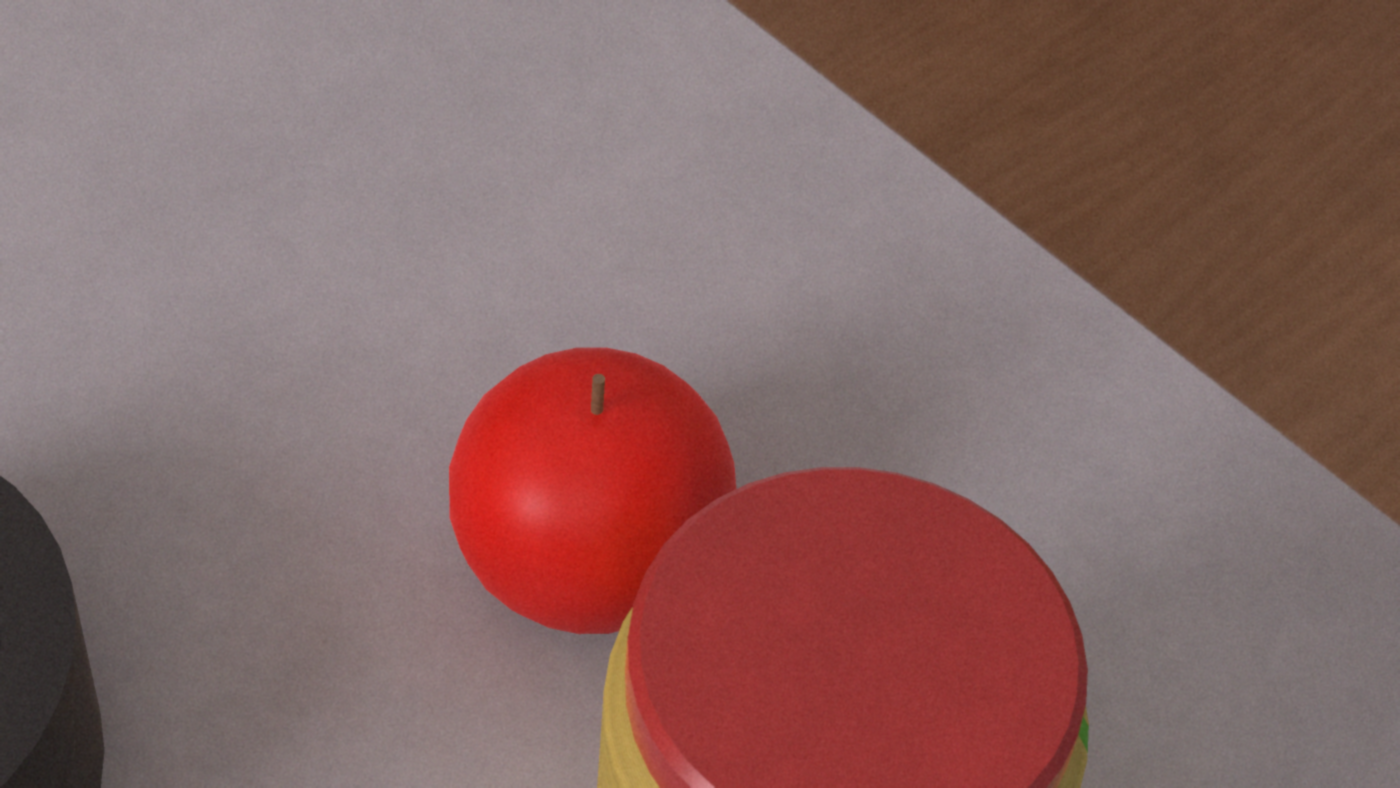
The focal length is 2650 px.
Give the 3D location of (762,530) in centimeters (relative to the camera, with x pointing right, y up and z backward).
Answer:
(1.1, -2.4, -46.6)

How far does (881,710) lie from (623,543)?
0.096 metres

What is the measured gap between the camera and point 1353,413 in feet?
5.408

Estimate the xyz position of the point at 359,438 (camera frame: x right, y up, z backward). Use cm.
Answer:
(-7.6, -1.0, -59.2)

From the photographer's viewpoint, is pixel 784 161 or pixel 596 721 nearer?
pixel 596 721

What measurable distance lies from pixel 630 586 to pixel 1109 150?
1.291 metres

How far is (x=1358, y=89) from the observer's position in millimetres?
1825

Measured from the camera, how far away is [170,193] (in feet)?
2.076

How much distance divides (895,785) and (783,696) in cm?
2.4

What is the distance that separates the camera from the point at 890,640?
454 mm

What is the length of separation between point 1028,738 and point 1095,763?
11.4 cm

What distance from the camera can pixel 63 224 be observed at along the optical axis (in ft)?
2.049

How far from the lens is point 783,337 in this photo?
61.8 centimetres

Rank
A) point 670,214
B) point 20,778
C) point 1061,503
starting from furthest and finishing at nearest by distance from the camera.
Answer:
point 670,214 → point 1061,503 → point 20,778

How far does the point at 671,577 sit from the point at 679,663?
0.057 feet

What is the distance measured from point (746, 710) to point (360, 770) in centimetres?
12.6

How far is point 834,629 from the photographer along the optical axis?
454 mm

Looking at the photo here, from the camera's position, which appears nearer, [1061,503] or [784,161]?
[1061,503]

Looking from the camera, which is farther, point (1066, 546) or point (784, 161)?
point (784, 161)

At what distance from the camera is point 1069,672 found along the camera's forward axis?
0.452 metres

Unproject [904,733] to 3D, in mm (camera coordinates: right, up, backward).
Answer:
(34, -57, -442)

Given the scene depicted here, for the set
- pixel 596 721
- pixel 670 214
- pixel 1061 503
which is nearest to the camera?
pixel 596 721

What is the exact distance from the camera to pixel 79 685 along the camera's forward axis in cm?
50.6
